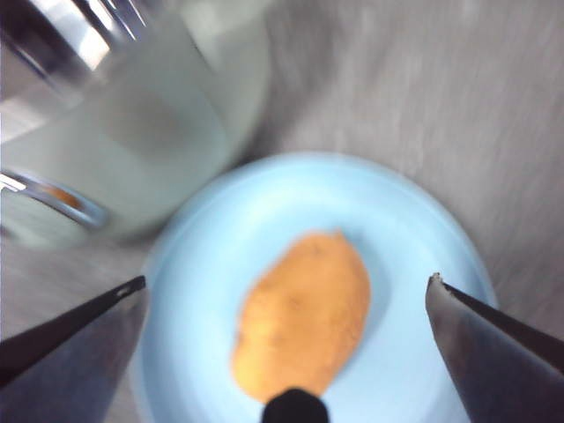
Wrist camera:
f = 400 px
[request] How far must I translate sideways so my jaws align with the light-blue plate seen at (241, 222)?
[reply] Left: 31 mm.
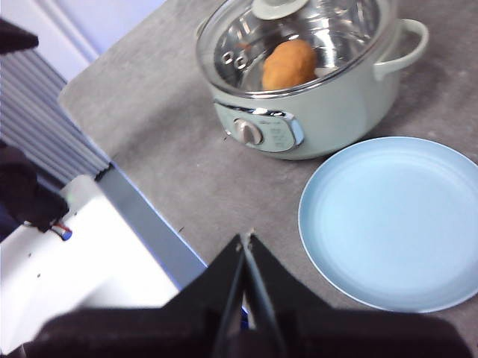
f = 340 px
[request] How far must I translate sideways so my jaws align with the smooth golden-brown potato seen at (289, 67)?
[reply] Right: 55 mm.
